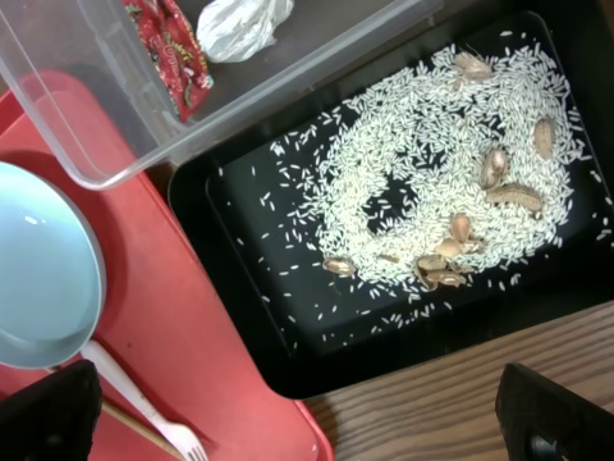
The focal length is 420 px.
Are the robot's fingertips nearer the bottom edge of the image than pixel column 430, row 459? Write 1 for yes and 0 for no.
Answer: 0
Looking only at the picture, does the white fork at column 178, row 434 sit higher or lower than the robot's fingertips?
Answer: lower
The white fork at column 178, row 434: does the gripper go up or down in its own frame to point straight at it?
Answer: down
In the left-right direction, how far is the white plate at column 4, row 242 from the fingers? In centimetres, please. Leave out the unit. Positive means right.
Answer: -25.9
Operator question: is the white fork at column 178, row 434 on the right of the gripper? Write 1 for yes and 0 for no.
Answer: 0
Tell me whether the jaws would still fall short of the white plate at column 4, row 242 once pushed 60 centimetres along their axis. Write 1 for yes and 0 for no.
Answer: 0
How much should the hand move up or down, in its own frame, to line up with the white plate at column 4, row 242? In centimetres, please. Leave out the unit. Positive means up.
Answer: -8.9
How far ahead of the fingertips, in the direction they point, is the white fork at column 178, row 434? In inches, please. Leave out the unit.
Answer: 7.3
